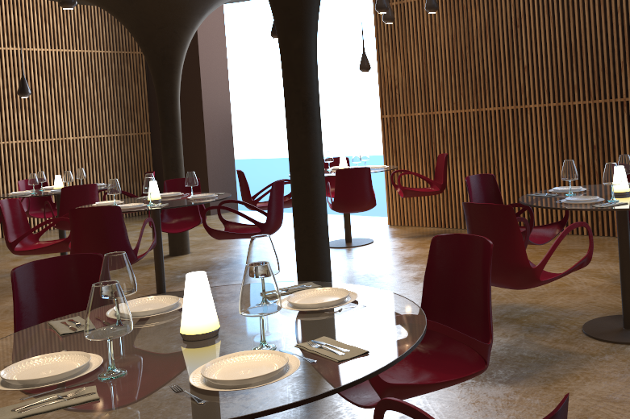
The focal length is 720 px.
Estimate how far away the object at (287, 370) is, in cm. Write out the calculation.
Edges: (189, 382), (299, 364)
Actual size ≈ 34.2 cm
Size in pixels = √((299 - 189)² + (382 - 364)²) = 111 px
Distance = focal length · actual size / size in pixels = 720 · 34.2 / 111 = 221.8 cm
